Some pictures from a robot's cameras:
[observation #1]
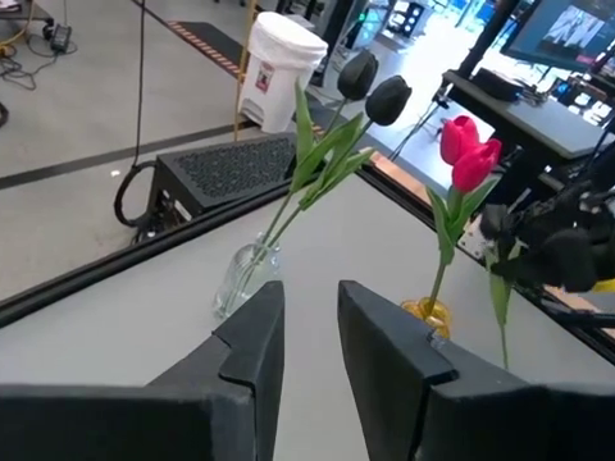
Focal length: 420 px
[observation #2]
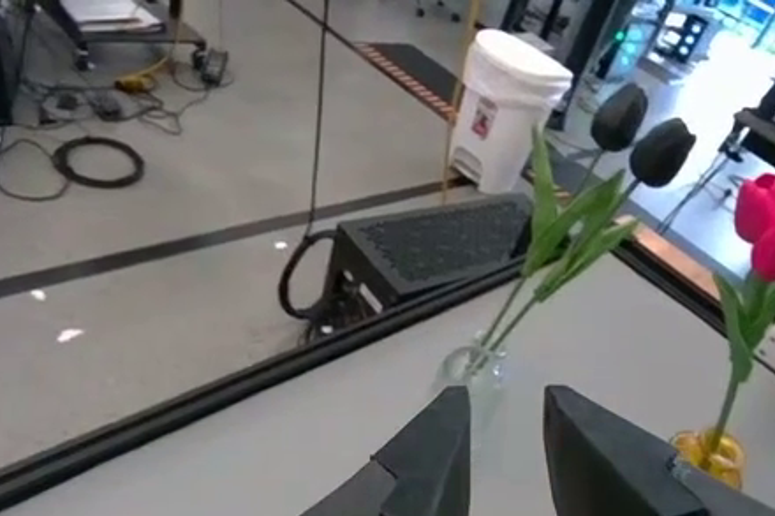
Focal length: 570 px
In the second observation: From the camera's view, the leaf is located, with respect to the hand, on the right.
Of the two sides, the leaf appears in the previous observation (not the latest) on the right.
